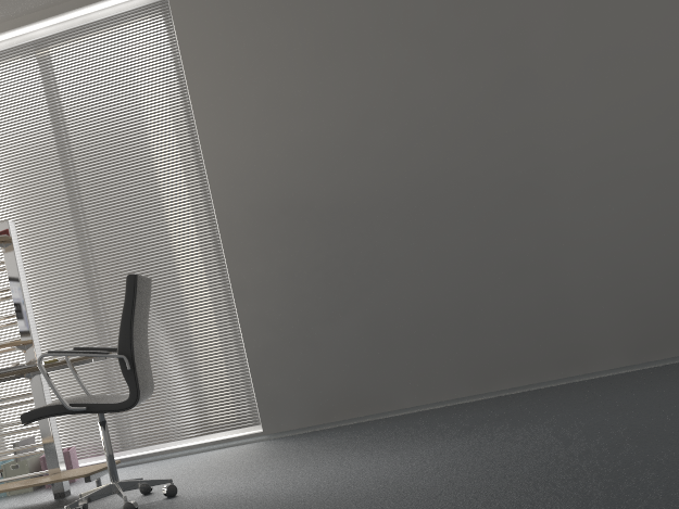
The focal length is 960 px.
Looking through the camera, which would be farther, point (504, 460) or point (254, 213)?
point (254, 213)

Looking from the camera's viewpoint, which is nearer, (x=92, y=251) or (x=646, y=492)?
(x=646, y=492)

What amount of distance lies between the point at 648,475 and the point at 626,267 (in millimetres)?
2681

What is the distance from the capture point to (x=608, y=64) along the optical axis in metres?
5.54

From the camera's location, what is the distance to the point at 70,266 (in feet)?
20.2

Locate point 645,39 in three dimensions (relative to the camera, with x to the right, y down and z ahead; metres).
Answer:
(1.69, -1.19, 5.51)

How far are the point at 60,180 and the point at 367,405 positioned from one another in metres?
2.46

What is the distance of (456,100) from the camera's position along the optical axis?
5.68 m

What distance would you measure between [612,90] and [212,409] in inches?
119

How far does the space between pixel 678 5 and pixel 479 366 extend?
2.28 m

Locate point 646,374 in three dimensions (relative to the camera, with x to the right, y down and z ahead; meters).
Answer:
(1.61, 0.64, 5.19)

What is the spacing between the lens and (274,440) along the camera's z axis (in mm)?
5758

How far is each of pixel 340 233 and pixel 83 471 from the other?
2.03m

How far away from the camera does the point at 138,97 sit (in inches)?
240

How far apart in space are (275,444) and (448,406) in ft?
3.36

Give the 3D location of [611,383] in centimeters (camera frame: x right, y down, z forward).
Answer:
(142, 68, 515)

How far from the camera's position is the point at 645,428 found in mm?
3740

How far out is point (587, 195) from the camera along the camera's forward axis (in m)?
5.55

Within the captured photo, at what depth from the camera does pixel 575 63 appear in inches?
219

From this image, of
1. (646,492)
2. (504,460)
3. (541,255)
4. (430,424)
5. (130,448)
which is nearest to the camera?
(646,492)

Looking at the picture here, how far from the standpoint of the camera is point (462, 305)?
566 centimetres

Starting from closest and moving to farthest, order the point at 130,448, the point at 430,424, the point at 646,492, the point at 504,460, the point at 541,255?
the point at 646,492 < the point at 504,460 < the point at 430,424 < the point at 541,255 < the point at 130,448

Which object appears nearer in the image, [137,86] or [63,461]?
[63,461]
